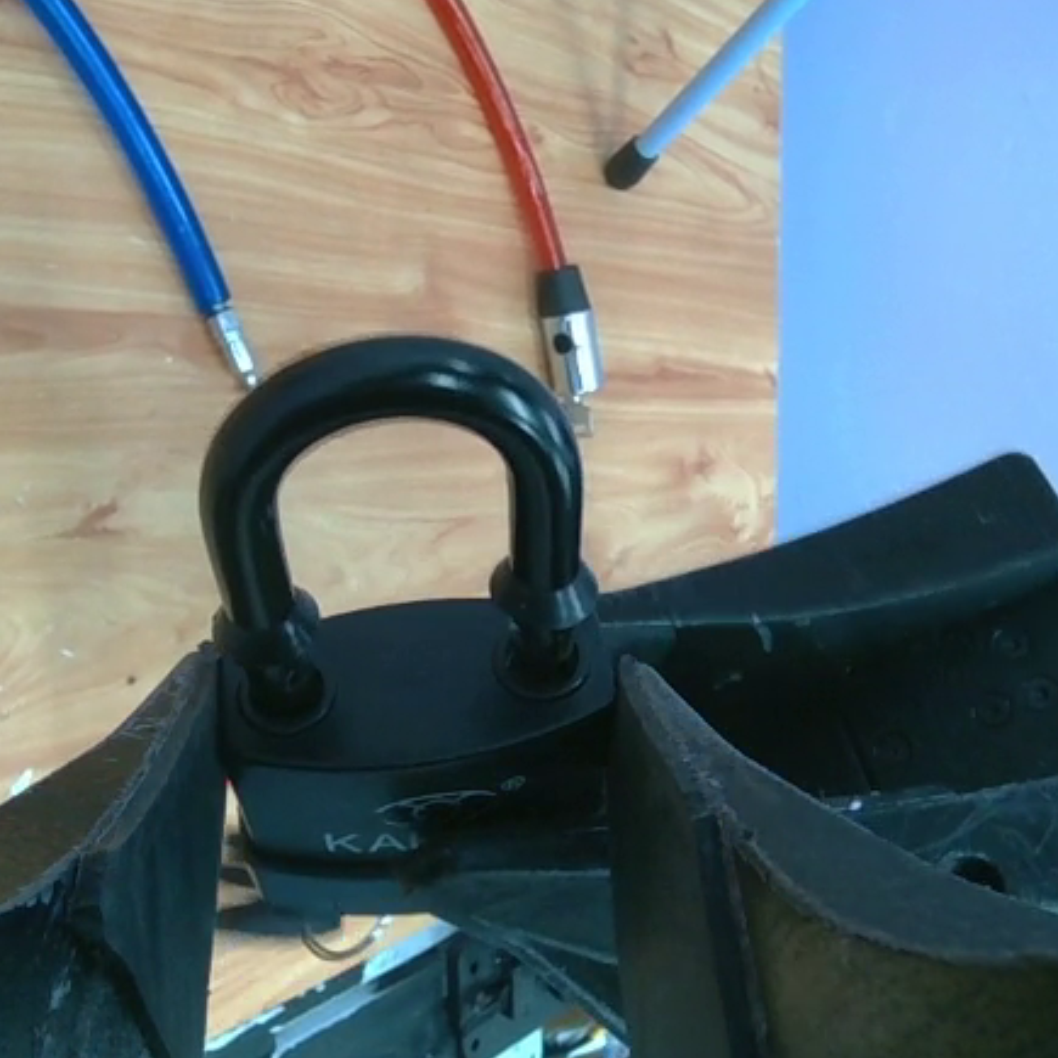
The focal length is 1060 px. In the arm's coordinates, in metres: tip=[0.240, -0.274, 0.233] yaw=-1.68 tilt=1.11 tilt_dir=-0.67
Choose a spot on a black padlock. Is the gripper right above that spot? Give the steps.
Black padlock: at (414, 708)
Spot straight below the gripper: (427, 685)
Error right in the image ~ -0.015 m
Error up in the image ~ -0.001 m
Image right, in the arm's axes = (cos(yaw), sin(yaw)) = (cos(-1.68), sin(-1.68)) = (-0.109, -0.994)
Image up, in the arm's axes = (-sin(yaw), cos(yaw)) = (0.994, -0.109)
Move = error right * image right + error up * image up = -0.015 * (-0.109, -0.994) + (-0.001) * (0.994, -0.109) = (0.001, 0.015) m
New position = tip + move = (0.240, -0.274) + (0.001, 0.015) = (0.241, -0.259) m
Distance to move = sqrt(0.001**2 + 0.015**2) = 0.015 m
Lined up (within 0.02 m)? 0.015 < 0.02, so yes
